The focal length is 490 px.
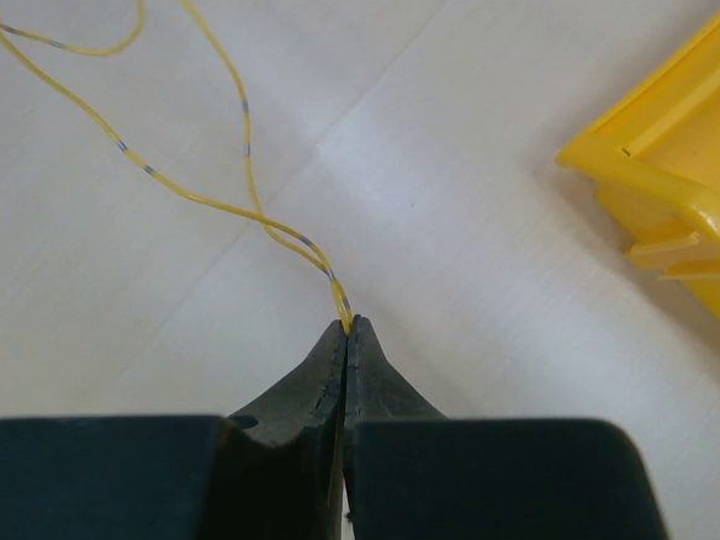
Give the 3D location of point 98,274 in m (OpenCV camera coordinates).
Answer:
(-0.140, 0.002, 0.262)

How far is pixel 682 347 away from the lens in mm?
211

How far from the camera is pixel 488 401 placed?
0.225 m

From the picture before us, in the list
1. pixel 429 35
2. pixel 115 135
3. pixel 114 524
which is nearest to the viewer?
pixel 114 524

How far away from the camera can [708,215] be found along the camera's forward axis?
141 millimetres

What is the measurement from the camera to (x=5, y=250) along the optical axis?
0.272m

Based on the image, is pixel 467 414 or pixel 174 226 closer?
pixel 467 414

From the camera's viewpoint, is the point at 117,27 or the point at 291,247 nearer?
the point at 291,247

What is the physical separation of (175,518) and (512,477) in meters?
0.021

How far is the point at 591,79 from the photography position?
221 mm

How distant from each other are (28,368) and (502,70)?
292 mm

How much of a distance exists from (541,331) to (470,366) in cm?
3.7

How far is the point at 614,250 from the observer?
21.7 cm

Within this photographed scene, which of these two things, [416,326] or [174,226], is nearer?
[416,326]

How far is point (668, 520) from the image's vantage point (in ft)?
0.686

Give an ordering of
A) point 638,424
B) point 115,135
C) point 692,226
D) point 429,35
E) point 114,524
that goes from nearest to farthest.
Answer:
point 114,524 < point 692,226 < point 638,424 < point 429,35 < point 115,135

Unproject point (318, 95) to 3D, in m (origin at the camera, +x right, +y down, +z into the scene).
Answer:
(-0.021, -0.087, 0.243)

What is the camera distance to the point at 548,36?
8.88 inches

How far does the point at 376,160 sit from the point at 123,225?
0.139 metres

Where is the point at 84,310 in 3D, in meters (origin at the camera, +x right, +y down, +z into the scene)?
(-0.148, 0.022, 0.262)

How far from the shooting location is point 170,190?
0.256 m

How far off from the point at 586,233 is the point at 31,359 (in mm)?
294

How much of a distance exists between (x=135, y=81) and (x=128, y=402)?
0.560 ft
